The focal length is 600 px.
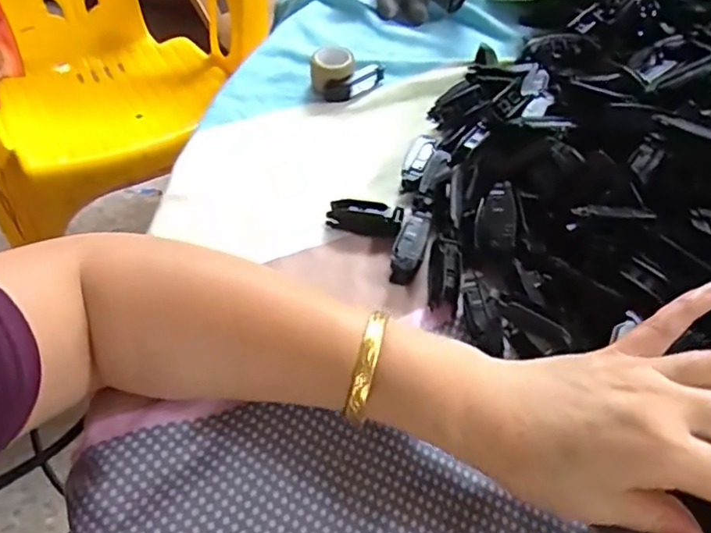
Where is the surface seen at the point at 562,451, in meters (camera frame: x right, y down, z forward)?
(0.082, 0.073, 0.242)

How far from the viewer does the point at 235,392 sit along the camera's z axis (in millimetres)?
296

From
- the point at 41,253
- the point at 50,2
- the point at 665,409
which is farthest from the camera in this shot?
the point at 50,2

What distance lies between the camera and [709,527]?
0.287m

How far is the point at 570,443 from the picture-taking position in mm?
241

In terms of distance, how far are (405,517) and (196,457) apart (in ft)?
0.340

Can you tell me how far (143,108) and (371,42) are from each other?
0.906 metres

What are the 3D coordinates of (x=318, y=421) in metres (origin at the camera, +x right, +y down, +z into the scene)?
(-0.019, 0.079, 0.312)

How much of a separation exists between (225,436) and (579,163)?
25.5cm

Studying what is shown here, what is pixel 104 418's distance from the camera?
312 millimetres

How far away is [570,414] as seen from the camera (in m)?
0.245

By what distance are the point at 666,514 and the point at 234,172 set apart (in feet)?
1.089

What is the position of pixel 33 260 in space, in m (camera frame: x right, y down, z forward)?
(-0.156, -0.003, 0.293)

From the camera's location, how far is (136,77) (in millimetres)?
1275

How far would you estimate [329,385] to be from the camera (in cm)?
29.2

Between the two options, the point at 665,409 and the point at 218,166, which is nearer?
the point at 665,409

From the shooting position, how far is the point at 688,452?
0.228m

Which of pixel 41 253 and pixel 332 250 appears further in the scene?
pixel 332 250

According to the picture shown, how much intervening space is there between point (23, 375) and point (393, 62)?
380 mm

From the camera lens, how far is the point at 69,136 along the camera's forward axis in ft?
4.499

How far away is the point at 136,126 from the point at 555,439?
1.288 meters

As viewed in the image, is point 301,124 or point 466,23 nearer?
point 301,124

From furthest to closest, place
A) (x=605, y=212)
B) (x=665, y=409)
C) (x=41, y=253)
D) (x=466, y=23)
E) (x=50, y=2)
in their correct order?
(x=50, y=2), (x=466, y=23), (x=605, y=212), (x=41, y=253), (x=665, y=409)
